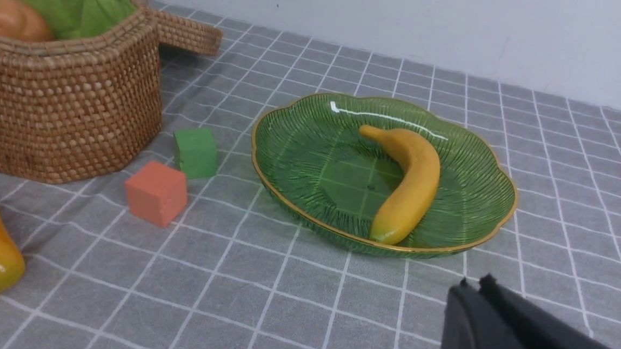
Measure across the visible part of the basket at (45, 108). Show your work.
Actual span: about 12.6 cm
Edges: (70, 40), (84, 179)
Span in pixels = sqrt((84 - 70)^2 + (179 - 40)^2) = 140 px
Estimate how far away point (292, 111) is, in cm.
53.3
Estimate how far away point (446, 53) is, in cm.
74.5
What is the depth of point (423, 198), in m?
0.439
